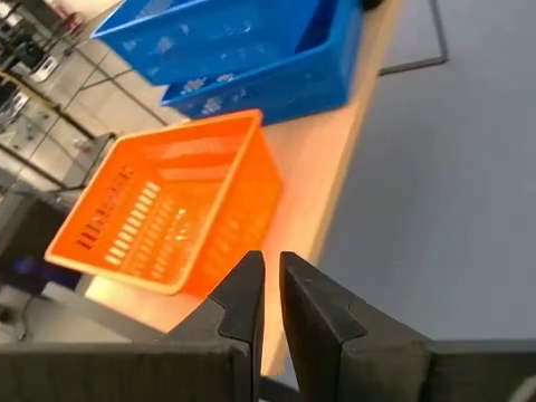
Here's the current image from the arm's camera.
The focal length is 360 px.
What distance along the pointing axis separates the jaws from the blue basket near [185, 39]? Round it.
0.17 m
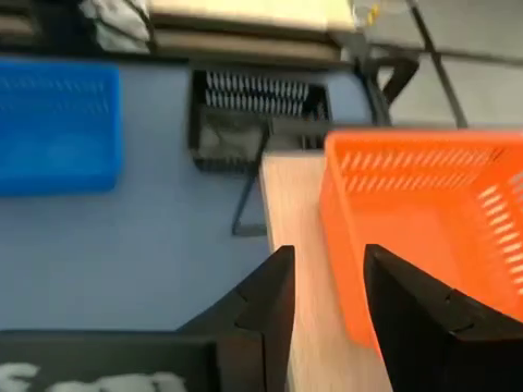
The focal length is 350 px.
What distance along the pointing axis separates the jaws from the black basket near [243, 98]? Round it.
0.32 m
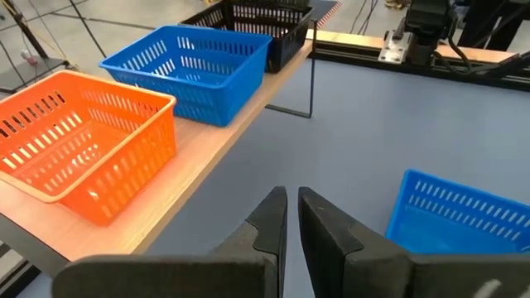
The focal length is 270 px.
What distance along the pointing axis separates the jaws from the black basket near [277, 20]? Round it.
0.34 m
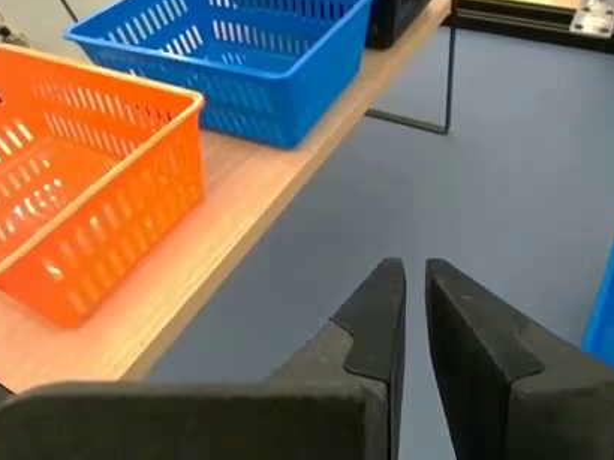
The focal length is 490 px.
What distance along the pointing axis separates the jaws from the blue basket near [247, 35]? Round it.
0.27 m
